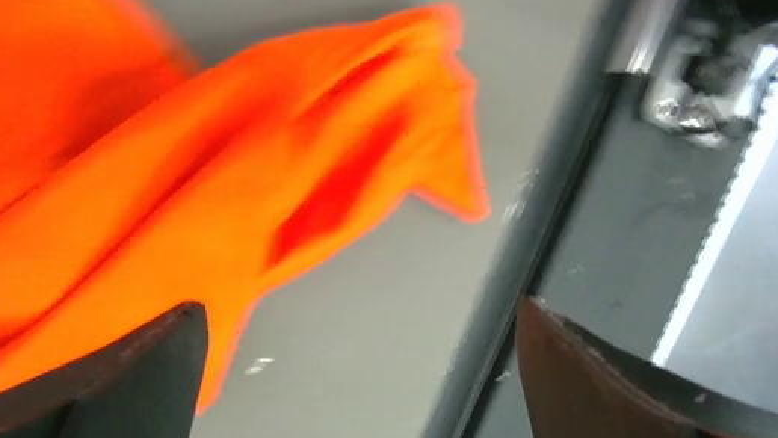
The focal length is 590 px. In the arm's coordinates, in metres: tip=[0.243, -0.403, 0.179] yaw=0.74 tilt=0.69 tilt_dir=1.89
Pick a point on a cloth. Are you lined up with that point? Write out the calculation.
Cloth: at (70, 183)
Going straight down, the gripper lands at: (276, 218)
Offset right in the picture ≈ -0.079 m
Offset up in the picture ≈ 0.022 m
Picture right, in the arm's axes = (cos(yaw), sin(yaw)) = (cos(0.74), sin(0.74)) = (0.738, 0.674)
Picture up, in the arm's axes = (-sin(yaw), cos(yaw)) = (-0.674, 0.738)
Move = offset right * picture right + offset up * picture up = -0.079 * (0.738, 0.674) + 0.022 * (-0.674, 0.738) = (-0.073, -0.037) m
New position = tip + move = (0.243, -0.403) + (-0.073, -0.037) = (0.170, -0.440) m
Length of the move = sqrt((-0.073)^2 + (-0.037)^2) = 0.082 m
Lined up (within 0.02 m)? 0.082 >= 0.02, so no
